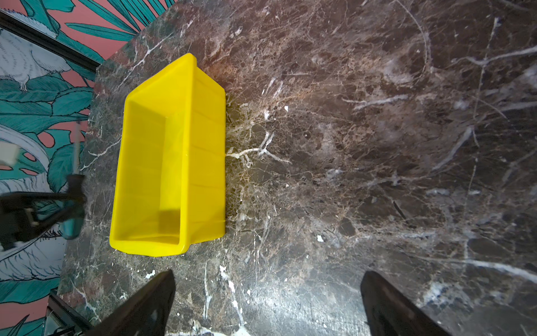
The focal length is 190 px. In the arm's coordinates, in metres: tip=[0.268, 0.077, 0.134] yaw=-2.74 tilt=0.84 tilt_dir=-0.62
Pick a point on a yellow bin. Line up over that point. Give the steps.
Yellow bin: at (168, 214)
Where the gripper would land: (326, 247)
Offset right in the image ≈ -0.267 m
Offset up in the image ≈ 0.033 m
Image right, in the arm's axes = (cos(yaw), sin(yaw)) = (cos(-2.74), sin(-2.74)) = (-0.920, -0.391)
Image up, in the arm's axes = (-sin(yaw), cos(yaw)) = (0.391, -0.920)
Move = offset right * image right + offset up * image up = -0.267 * (-0.920, -0.391) + 0.033 * (0.391, -0.920) = (0.259, 0.074) m
New position = tip + move = (0.268, 0.077) + (0.259, 0.074) = (0.527, 0.151) m
Length of the move = sqrt(0.259^2 + 0.074^2) = 0.269 m
Already lined up (within 0.02 m)? 0.269 >= 0.02, so no
